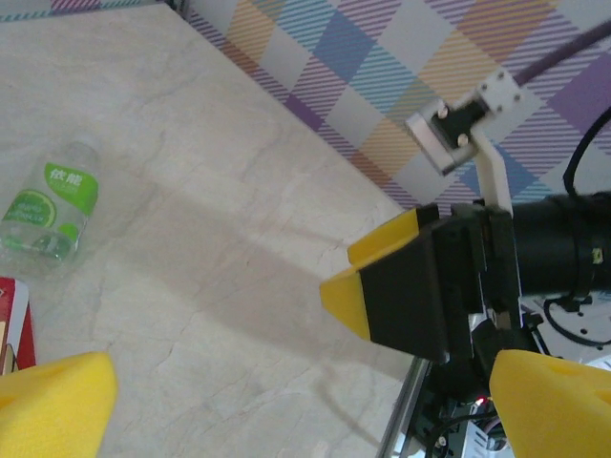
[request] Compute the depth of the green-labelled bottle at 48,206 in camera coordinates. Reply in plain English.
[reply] The green-labelled bottle at 48,206 appears at a camera distance of 32.7 centimeters.
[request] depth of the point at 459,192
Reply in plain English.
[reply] The depth of the point at 459,192 is 68.5 centimeters.
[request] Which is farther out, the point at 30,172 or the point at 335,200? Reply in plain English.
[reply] Between the point at 335,200 and the point at 30,172, the one that lies farther from the camera is the point at 335,200.
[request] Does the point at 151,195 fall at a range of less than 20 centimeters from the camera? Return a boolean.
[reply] False
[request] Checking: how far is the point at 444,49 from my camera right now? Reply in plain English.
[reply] The distance between the lens and the point at 444,49 is 57.9 centimeters.
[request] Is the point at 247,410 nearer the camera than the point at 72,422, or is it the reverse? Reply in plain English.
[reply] Out of the point at 247,410 and the point at 72,422, closest to the camera is the point at 72,422.
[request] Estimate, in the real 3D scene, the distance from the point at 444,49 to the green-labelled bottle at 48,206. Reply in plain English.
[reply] As the crow flies, the point at 444,49 to the green-labelled bottle at 48,206 is 57.5 centimeters.
